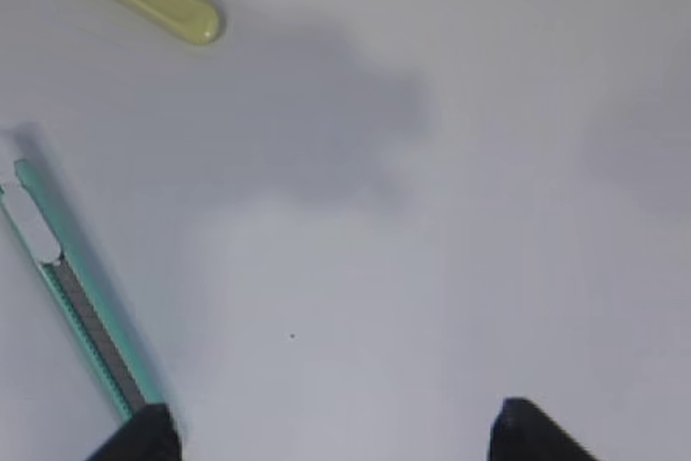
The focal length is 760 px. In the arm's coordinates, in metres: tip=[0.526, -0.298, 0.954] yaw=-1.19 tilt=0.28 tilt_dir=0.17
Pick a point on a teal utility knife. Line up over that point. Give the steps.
Teal utility knife: at (35, 214)
Going straight down, the gripper lands at: (294, 264)
Offset right in the picture ≈ -0.089 m
Offset up in the picture ≈ 0.020 m
Picture right, in the arm's axes = (cos(yaw), sin(yaw)) = (cos(-1.19), sin(-1.19)) = (0.372, -0.928)
Picture up, in the arm's axes = (-sin(yaw), cos(yaw)) = (0.928, 0.372)
Move = offset right × picture right + offset up × picture up = -0.089 × (0.372, -0.928) + 0.020 × (0.928, 0.372) = (-0.015, 0.090) m
New position = tip + move = (0.526, -0.298) + (-0.015, 0.090) = (0.511, -0.208) m
Length of the move = √((-0.015)² + 0.090²) = 0.091 m
Lined up already (within 0.02 m)? 0.091 ≥ 0.02, so no
